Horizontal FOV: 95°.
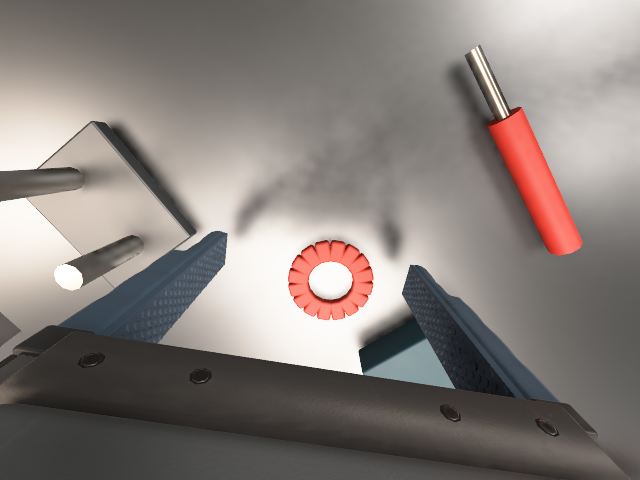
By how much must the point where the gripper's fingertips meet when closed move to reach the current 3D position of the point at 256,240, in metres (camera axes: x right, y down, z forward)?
(-0.049, -0.017, 0.028)

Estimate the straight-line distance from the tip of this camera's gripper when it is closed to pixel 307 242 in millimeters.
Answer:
33

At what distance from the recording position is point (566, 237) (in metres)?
0.21

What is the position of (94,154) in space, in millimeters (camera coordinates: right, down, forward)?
(-156, -59, 203)

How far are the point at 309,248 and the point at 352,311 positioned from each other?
66 mm

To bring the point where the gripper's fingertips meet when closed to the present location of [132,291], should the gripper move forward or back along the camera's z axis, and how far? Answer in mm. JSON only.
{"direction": "back", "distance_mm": 96}

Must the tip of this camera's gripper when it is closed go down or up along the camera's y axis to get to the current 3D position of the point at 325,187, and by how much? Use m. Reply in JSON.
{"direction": "up", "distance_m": 0.057}

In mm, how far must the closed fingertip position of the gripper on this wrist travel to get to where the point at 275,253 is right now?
47

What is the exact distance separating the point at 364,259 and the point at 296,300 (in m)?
0.07

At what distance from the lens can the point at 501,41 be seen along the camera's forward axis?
0.640ft

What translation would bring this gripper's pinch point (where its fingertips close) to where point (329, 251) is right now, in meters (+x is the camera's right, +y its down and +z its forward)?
(0.009, -0.008, 0.022)

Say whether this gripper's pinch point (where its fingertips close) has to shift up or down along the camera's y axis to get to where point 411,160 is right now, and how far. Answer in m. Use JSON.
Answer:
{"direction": "up", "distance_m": 0.076}

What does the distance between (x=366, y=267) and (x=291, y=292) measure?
0.211 ft

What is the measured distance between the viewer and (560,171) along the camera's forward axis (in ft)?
0.72

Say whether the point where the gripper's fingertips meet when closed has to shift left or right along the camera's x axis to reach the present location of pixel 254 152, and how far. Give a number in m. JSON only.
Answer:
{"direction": "left", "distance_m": 0.046}

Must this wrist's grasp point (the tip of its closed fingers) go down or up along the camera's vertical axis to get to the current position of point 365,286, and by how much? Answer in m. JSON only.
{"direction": "down", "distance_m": 0.021}

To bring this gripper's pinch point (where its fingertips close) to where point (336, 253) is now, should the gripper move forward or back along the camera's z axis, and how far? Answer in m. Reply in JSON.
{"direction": "forward", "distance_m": 0.022}

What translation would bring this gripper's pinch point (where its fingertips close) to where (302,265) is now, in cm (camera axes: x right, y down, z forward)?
(-1.2, 0.3, 2.5)

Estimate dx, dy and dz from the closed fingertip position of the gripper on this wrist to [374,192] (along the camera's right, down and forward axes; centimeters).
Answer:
(4.4, -5.4, 1.7)

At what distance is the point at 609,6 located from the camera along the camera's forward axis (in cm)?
18.9
